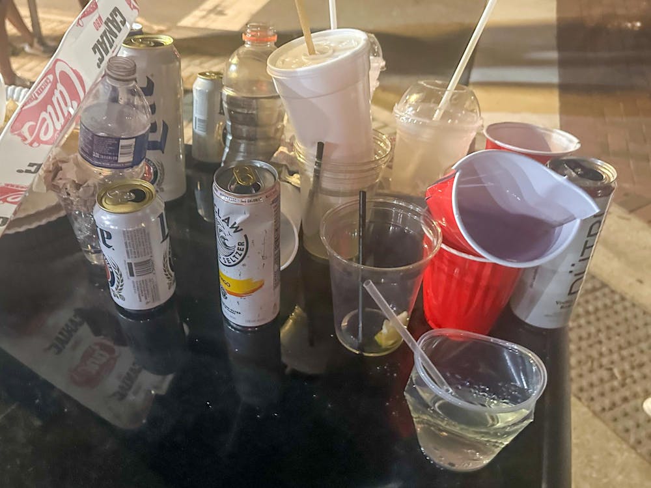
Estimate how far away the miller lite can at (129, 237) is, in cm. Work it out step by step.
Endpoints: (123, 180), (145, 311)
Real size ≈ 14.2 cm
Size in the image = sqrt((145 - 123)^2 + (311 - 180)^2) = 133 px
Focal length ≈ 550 px
Distance = focal length * real size / size in the image = 550 * 14.2 / 133 = 58.7 cm
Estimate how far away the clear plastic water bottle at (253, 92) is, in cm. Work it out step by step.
Endpoints: (253, 22), (253, 159)
Real size ≈ 19.8 cm
Size in the image = 159 - 22 = 137 px
Distance = focal length * real size / size in the image = 550 * 19.8 / 137 = 79.5 cm
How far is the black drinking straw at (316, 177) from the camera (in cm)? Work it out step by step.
Endpoints: (322, 142), (310, 212)
Real size ≈ 8.8 cm
Size in the image = sqrt((322 - 310)^2 + (212 - 142)^2) = 71 px
Distance = focal length * real size / size in the image = 550 * 8.8 / 71 = 68.2 cm
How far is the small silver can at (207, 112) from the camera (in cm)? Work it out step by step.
Endpoints: (207, 71), (207, 164)
Real size ≈ 15.5 cm
Size in the image = 164 - 71 = 93 px
Distance = focal length * real size / size in the image = 550 * 15.5 / 93 = 91.7 cm
